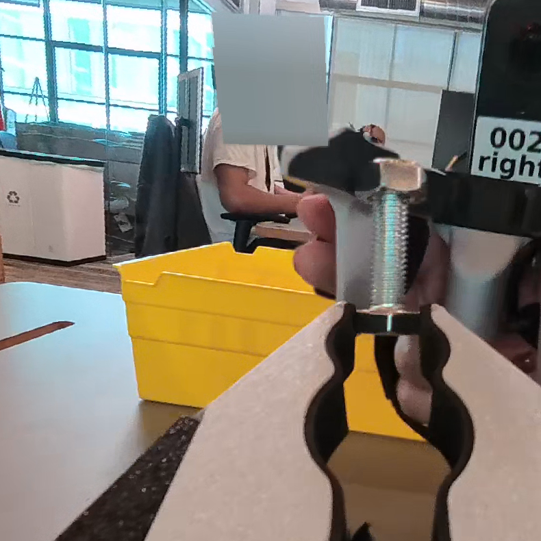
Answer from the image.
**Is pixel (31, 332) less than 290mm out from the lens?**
No.

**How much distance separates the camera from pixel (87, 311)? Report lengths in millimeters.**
694

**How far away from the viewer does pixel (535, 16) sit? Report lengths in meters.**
0.226

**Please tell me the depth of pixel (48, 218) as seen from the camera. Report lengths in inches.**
179.6

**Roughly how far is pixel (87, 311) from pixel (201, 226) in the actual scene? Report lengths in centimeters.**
143.7

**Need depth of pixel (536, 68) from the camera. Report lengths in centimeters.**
23.1

